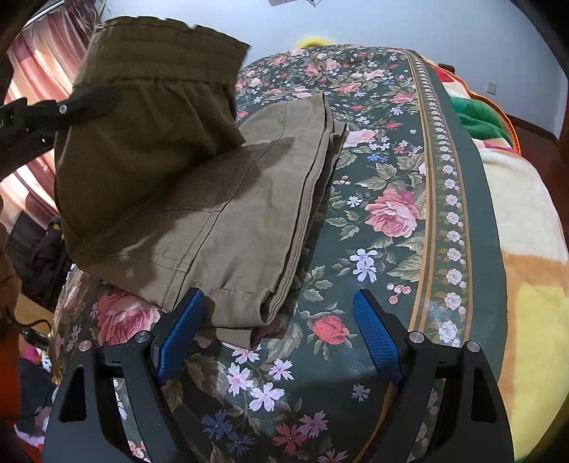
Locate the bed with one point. (391, 142)
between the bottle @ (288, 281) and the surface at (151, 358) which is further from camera not in frame
